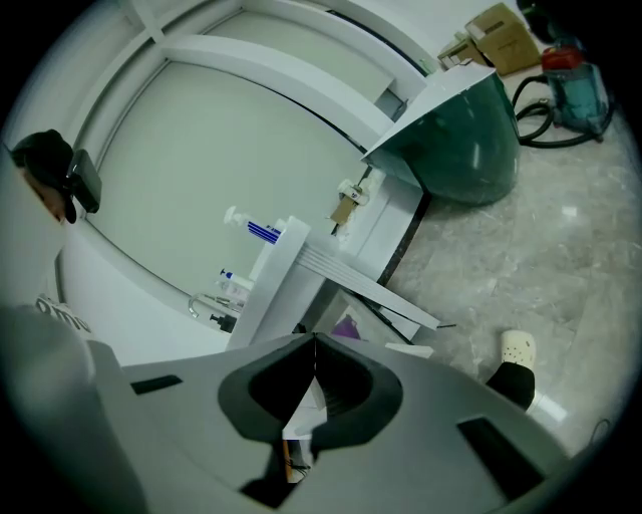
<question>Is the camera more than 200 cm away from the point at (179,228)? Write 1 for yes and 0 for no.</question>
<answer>0</answer>
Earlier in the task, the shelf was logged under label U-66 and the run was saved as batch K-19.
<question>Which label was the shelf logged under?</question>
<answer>U-66</answer>
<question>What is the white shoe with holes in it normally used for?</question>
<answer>Wearing on a foot</answer>
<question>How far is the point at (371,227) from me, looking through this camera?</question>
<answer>87.1 cm.</answer>
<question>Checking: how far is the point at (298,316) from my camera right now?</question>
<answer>36.7 cm.</answer>
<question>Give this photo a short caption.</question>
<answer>Gripper's fisheye view of a tiled room</answer>
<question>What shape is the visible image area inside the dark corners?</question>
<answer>It is roughly circular, with curved edges.</answer>
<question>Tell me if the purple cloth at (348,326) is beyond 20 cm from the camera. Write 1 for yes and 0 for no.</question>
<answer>1</answer>
